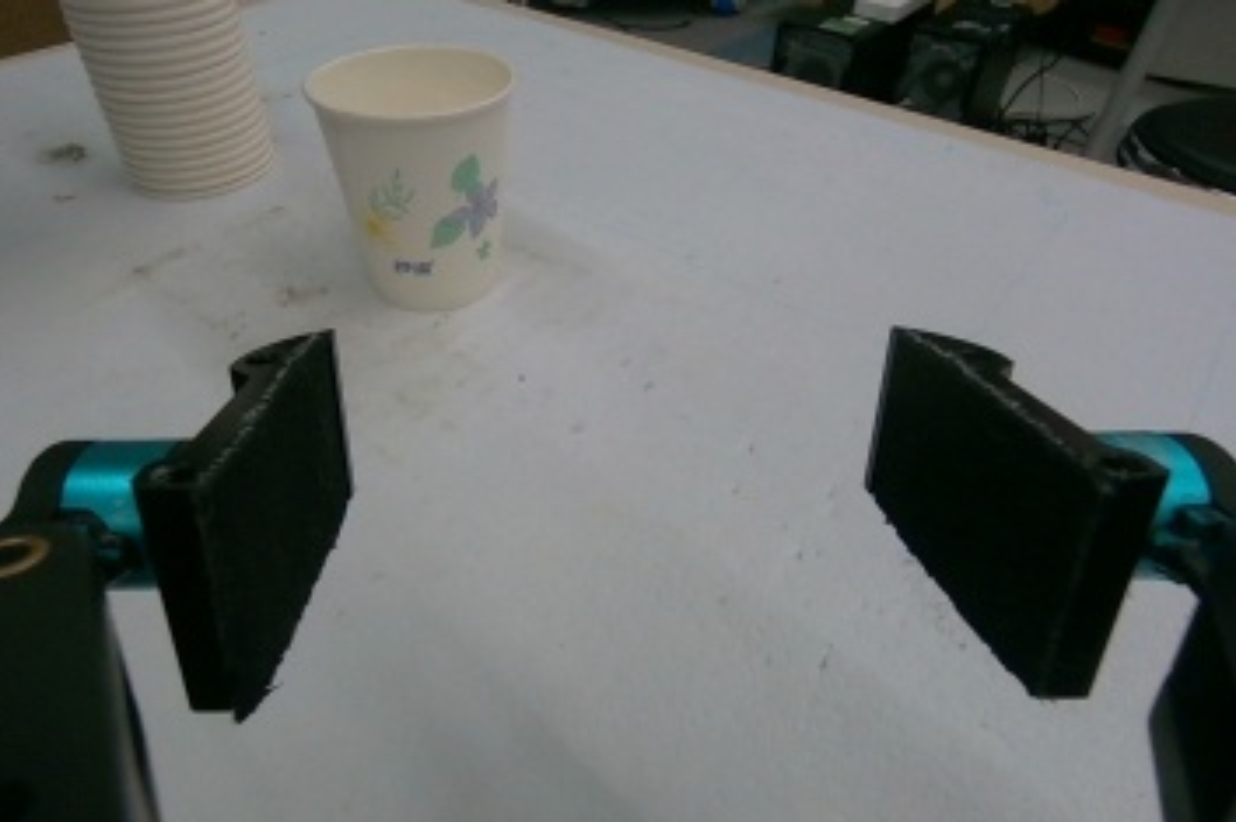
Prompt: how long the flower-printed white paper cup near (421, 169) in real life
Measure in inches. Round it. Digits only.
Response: 4

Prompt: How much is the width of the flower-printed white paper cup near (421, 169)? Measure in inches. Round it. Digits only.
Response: 2

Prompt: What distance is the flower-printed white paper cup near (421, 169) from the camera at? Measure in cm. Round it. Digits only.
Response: 25

